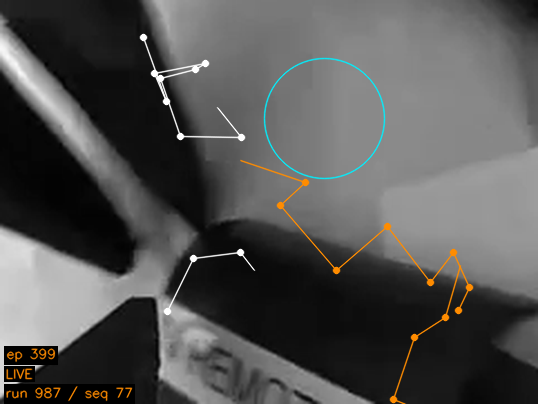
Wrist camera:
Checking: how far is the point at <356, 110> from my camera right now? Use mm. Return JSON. {"value_mm": 105}
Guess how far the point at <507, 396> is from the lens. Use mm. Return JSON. {"value_mm": 76}
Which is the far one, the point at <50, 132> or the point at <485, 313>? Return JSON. {"value": "point at <50, 132>"}
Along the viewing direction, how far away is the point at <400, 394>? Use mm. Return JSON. {"value_mm": 85}
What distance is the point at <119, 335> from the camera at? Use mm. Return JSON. {"value_mm": 88}
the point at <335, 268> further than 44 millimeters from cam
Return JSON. {"value": true}
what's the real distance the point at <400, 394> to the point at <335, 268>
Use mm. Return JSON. {"value_mm": 19}
